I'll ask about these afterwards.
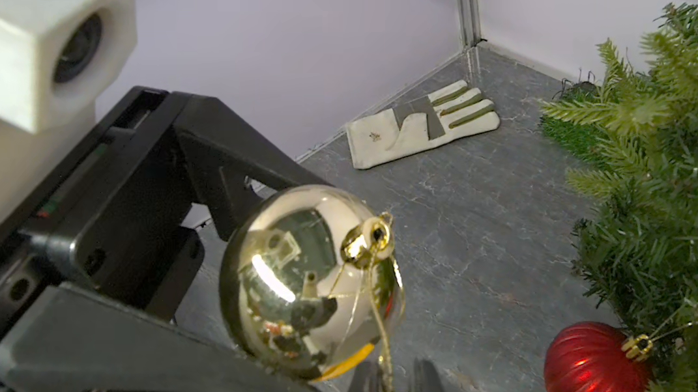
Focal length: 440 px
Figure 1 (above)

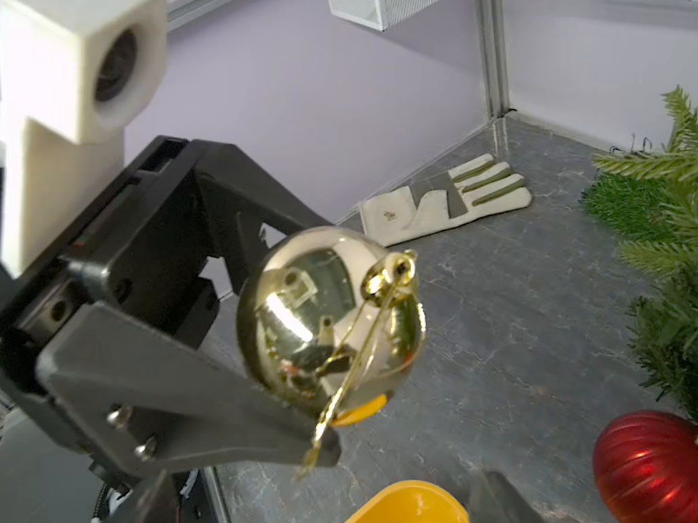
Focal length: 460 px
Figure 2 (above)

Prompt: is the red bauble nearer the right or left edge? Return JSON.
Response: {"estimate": "right"}

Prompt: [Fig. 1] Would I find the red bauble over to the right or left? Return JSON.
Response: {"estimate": "right"}

